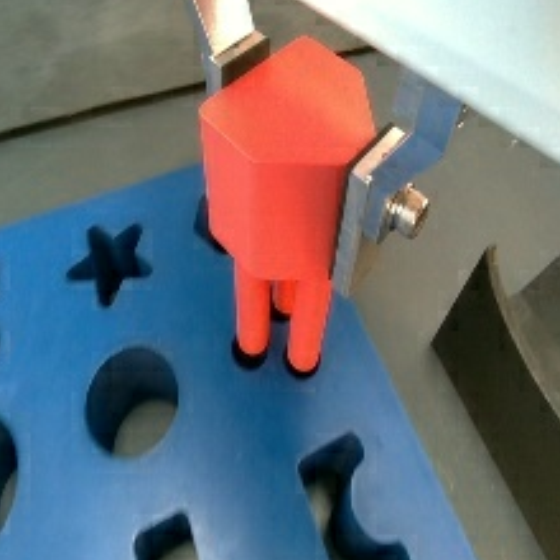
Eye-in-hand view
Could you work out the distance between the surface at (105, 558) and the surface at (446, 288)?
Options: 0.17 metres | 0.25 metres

0.25 metres

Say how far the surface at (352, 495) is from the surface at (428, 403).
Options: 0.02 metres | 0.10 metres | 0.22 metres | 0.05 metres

0.10 metres

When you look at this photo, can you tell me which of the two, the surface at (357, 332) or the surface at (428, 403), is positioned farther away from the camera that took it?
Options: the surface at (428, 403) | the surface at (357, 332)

the surface at (428, 403)

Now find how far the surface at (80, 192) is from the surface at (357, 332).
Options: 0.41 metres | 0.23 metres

0.23 metres

